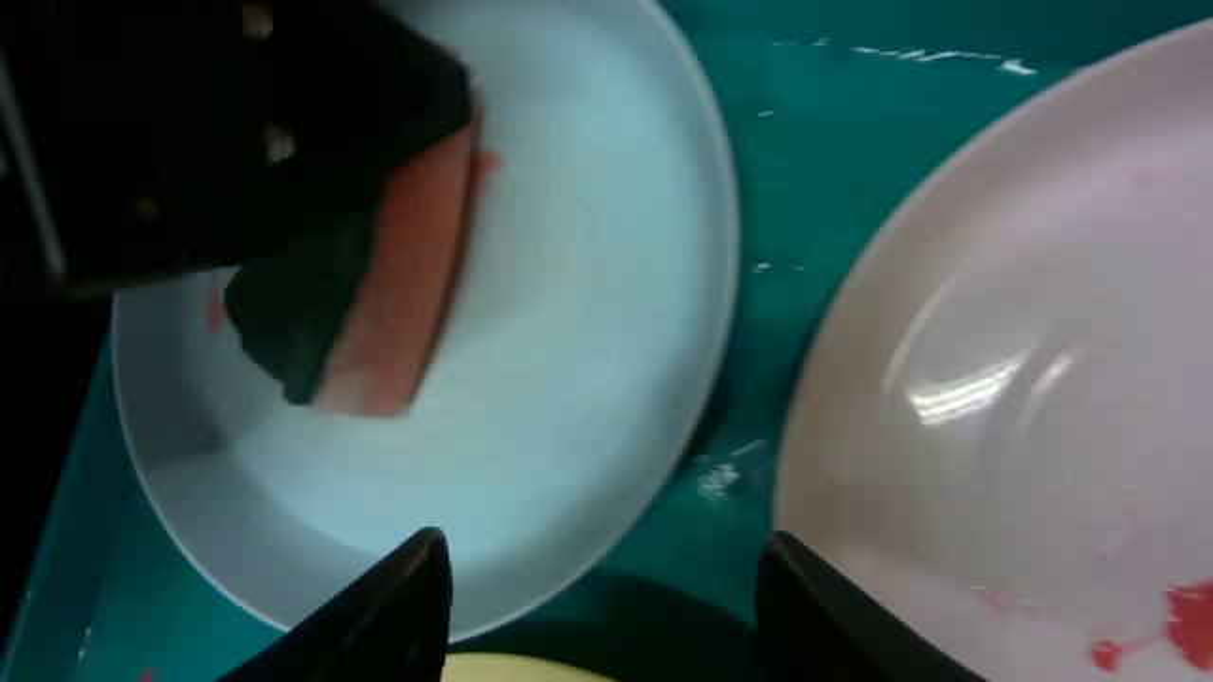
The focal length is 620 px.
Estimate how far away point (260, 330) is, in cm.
14.8
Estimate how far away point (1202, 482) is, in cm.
11.0
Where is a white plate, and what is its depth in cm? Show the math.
Location: (524, 461)
Opposite edges: (213, 580), (701, 72)
Span in the image = √((701 − 213)² + (580 − 72)²) = 704 px
Actual span ≈ 17.5 cm
Depth = focal length × actual span / span in the image = 620 × 17.5 / 704 = 15.4 cm
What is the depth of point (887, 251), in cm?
11.6
